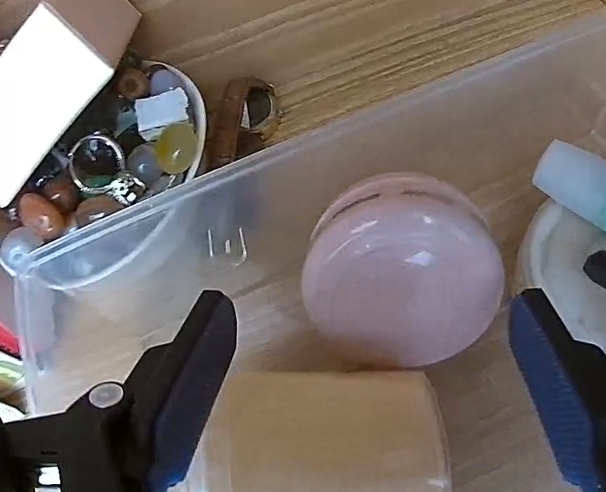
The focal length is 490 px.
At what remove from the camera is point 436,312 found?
0.143 meters

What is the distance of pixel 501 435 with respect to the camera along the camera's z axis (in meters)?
0.159

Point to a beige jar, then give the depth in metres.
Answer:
[327, 462], 0.113 metres

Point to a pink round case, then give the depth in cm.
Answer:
(403,266), 13.9 cm

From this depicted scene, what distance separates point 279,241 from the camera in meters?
0.194

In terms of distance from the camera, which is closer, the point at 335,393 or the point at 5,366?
the point at 335,393

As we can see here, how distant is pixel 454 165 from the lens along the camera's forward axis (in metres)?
0.175

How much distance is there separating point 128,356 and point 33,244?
0.212 feet

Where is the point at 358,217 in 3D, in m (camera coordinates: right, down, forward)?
(0.016, -0.008, 0.138)

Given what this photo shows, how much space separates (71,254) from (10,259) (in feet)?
0.137

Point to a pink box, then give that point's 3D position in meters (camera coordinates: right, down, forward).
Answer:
(41,88), at (-0.084, -0.045, 0.132)

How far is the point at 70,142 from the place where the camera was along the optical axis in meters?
0.160

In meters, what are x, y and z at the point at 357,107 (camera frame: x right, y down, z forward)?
(0.028, -0.072, 0.245)

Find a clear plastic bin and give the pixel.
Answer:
(296, 151)

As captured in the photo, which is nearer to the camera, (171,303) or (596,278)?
(596,278)

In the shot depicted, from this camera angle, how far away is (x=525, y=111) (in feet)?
0.532

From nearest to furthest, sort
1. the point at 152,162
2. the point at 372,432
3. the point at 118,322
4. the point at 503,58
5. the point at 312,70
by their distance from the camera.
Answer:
the point at 372,432 → the point at 503,58 → the point at 152,162 → the point at 118,322 → the point at 312,70

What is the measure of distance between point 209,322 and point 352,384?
44 mm

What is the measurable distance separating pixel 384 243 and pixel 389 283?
0.041 feet

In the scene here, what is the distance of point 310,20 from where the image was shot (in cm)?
22.6

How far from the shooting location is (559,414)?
0.259 feet

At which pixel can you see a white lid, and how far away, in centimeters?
[572, 286], 14.4 centimeters
